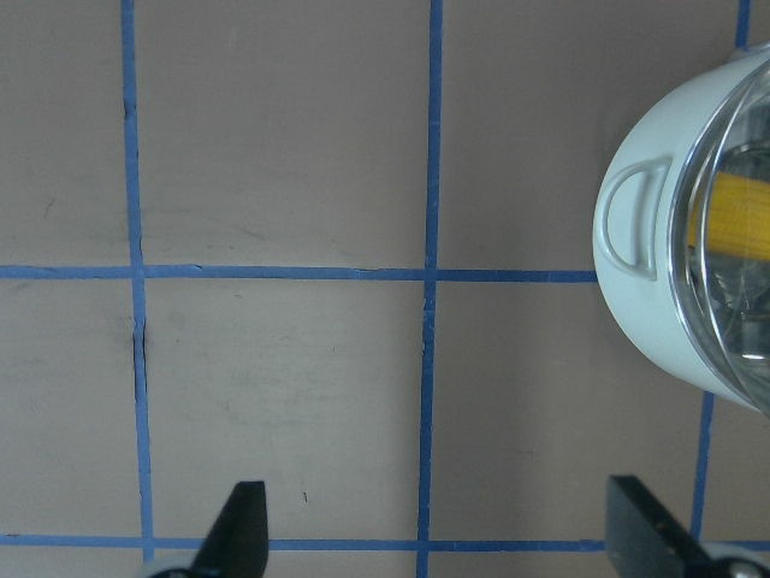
how far do the fingers have to go forward to get to the lid at (726, 225)
Report lengths in millimetres. A rough figure will do. Use a full sentence.
Ignoring sideways offset, the lid at (726, 225) is ahead of the fingertips along the tool axis by 215 millimetres.

By how much, and which way, is the lid at (726, 225) off to the side of the gripper in millimetres? A rough figure will do. Use a full sentence.
I need to move sideways to line up with the lid at (726, 225), and the move is 210 millimetres right.

Is the lid at (726, 225) higher or lower than the gripper's aim point in the wrist camera, and by what distance in millimetres? A rough figure will do. Use a full sentence.
Seen from the wrist camera, the lid at (726, 225) sits off the gripper axis vertically, at 78 millimetres up.

